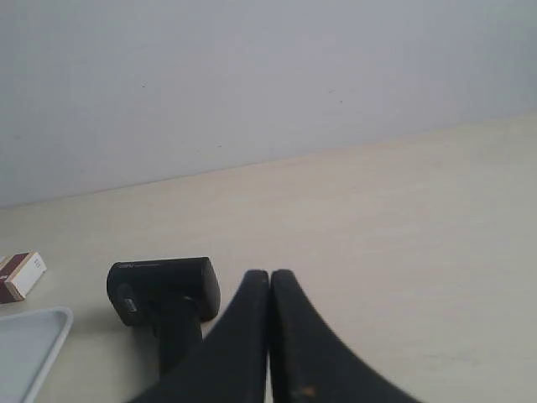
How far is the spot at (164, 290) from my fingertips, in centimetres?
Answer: 27.0
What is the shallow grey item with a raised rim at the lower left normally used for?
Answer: It is normally used for holding or carrying things.
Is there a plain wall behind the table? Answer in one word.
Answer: Yes
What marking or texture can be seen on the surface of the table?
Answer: It has a faint, light wood-like grain.
